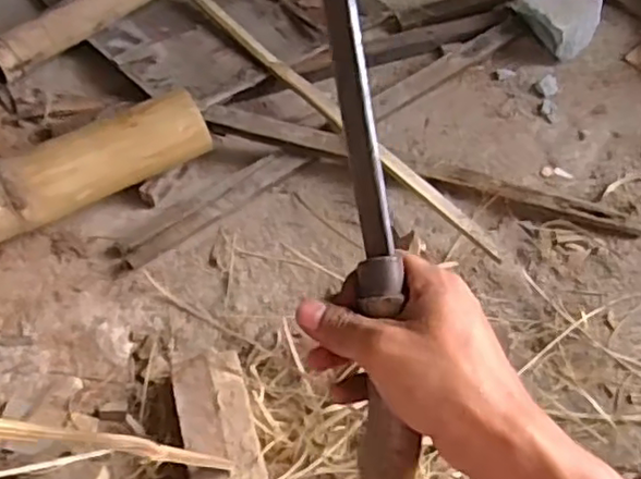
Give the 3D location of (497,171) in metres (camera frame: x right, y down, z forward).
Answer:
(0.257, -0.098, 0.971)

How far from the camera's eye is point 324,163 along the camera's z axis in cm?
98.0

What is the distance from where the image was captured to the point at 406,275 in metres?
0.358

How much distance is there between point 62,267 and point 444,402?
0.736 metres

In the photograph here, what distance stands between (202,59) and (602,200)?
63.5cm

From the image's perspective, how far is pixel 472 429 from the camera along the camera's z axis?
298mm

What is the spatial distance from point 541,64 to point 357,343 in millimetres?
884

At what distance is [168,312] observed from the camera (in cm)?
91.0

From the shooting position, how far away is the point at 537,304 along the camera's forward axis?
0.892m

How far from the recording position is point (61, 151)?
2.910 feet

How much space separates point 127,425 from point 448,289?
60.5 cm

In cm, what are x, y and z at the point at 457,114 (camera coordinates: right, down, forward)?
(21.3, -19.2, 104.7)

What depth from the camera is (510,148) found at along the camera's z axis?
0.992 m

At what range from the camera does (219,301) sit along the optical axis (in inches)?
35.39

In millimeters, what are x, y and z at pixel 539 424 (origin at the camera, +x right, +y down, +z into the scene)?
(97, 81, 295)

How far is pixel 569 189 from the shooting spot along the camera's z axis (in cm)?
98.4
